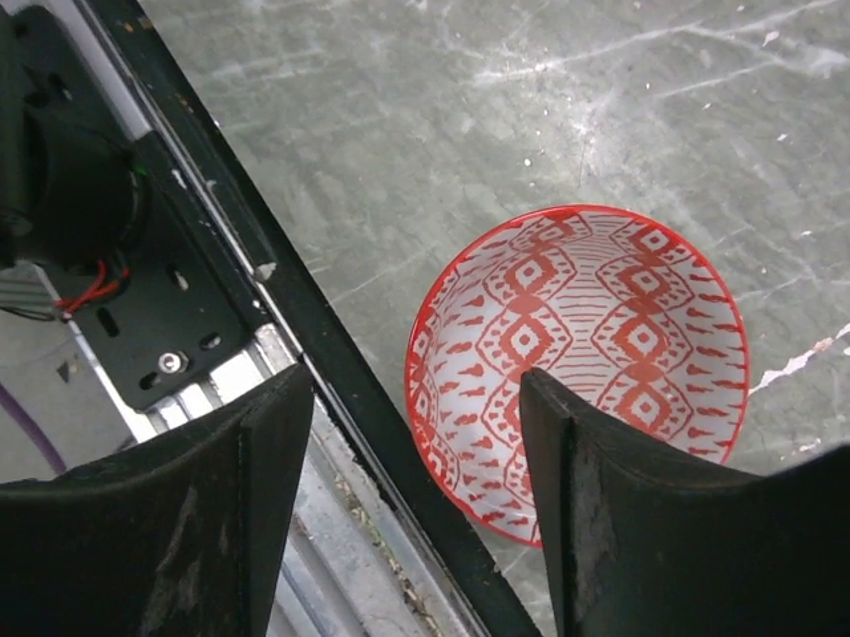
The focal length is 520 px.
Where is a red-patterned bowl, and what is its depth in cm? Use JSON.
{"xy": [591, 295], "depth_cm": 21.4}
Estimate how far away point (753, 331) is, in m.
0.245
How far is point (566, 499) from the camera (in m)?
0.100
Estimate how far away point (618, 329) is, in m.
0.217
